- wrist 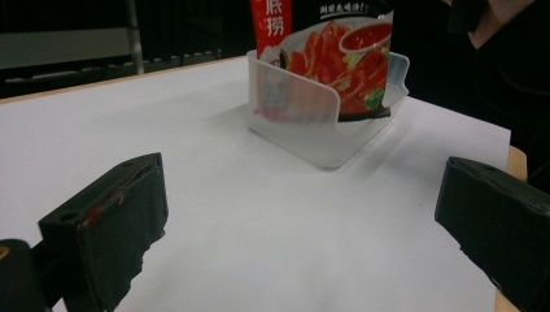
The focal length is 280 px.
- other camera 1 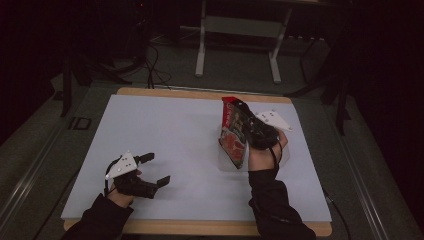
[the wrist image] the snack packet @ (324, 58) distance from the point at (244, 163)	139 millimetres
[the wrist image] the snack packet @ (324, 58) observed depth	297 millimetres
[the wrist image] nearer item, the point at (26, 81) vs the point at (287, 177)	the point at (287, 177)
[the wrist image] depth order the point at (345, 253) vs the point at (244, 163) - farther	the point at (244, 163)
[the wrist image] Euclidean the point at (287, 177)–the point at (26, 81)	2184 millimetres
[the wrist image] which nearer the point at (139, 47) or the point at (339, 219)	the point at (339, 219)
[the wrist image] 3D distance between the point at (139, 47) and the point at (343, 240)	1873 millimetres
